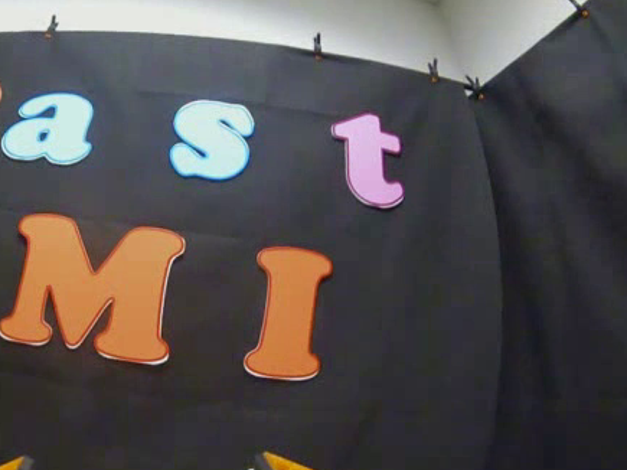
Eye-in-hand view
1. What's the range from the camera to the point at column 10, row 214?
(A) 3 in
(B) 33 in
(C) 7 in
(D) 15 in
B
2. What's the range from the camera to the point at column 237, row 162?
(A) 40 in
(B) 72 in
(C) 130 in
A
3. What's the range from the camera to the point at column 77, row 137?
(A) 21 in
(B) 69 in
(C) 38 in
C
